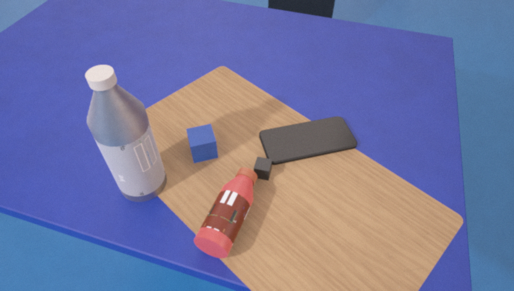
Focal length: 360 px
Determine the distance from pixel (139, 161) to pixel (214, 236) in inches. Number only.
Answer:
5.4
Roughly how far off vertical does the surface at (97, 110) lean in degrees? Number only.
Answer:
28
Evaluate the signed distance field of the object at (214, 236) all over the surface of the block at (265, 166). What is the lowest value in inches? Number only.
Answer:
0.5
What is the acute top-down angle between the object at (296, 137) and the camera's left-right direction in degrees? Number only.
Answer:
15
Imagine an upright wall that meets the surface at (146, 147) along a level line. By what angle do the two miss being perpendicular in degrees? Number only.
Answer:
90
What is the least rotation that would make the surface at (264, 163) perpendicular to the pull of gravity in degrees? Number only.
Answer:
0
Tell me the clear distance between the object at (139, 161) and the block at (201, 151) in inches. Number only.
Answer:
1.8
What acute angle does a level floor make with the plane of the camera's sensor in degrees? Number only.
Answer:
41
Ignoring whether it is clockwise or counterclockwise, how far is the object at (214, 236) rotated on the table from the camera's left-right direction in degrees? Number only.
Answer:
69
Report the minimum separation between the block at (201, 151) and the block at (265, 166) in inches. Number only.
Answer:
2.6
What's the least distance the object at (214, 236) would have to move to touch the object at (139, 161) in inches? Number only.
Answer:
3.6
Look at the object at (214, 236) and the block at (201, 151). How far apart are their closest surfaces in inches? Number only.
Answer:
2.3
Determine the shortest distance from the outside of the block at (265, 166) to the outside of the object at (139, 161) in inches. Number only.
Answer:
5.3
